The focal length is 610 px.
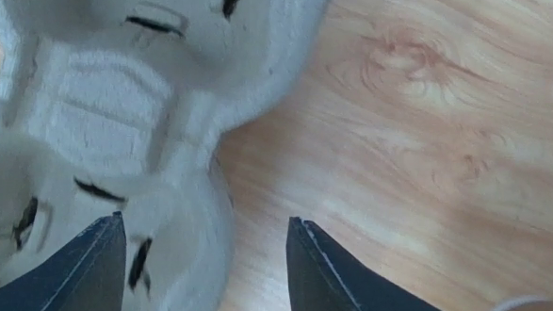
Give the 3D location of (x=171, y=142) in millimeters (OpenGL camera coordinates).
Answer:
(-33, 4, -187)

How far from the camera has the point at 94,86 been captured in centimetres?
18.0

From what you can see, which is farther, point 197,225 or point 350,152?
point 350,152

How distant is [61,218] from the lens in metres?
0.223

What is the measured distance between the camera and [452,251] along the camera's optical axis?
0.300 m

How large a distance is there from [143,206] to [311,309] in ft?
0.389

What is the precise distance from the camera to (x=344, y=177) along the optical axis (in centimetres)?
29.2

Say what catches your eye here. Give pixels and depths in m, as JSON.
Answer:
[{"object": "empty cup carrier", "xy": [149, 36], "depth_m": 0.210}, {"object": "pulp cup carrier", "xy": [128, 106], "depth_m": 0.181}, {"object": "wooden table", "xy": [531, 78], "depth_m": 0.295}]

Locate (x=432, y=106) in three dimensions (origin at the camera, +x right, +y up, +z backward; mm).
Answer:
(72, 23, -293)

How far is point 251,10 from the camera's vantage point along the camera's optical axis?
7.74 inches

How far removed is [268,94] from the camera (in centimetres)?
18.4

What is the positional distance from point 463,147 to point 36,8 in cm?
20.1

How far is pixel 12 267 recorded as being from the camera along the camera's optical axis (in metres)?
0.219

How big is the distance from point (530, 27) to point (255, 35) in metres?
0.161

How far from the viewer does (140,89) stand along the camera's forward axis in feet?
0.593

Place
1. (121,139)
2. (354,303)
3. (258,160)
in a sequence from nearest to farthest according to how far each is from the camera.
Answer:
1. (354,303)
2. (121,139)
3. (258,160)

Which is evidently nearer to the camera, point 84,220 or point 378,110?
point 84,220

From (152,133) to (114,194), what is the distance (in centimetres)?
4.9
